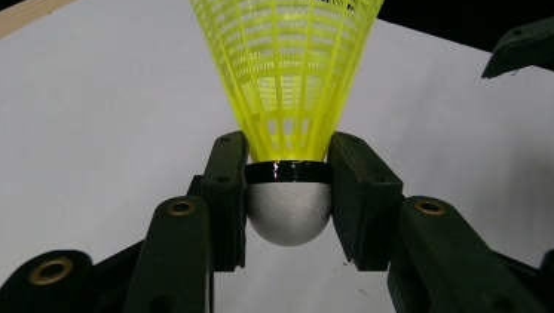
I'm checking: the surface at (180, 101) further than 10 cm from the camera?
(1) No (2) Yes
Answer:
2
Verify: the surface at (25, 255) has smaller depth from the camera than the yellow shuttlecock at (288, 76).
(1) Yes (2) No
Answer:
2
